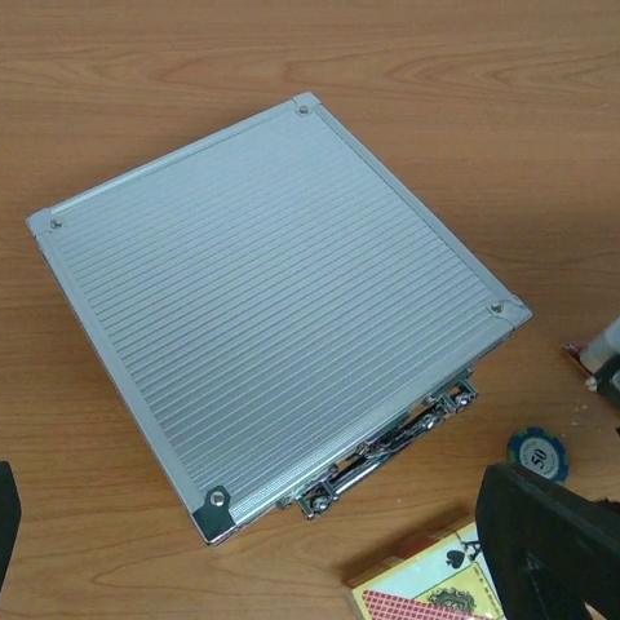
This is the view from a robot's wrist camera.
Q: Determine the physical width of the silver ribbed aluminium case at (x=273, y=302). Give it in cm. Number only.
A: 19.9
Q: camera to the blue-green round poker chip at (x=535, y=448) distance pls
Give it in cm. Number only.
A: 32.4
Q: i need the depth for the silver ribbed aluminium case at (x=273, y=302)
Give it in cm. Number only.
A: 26.3
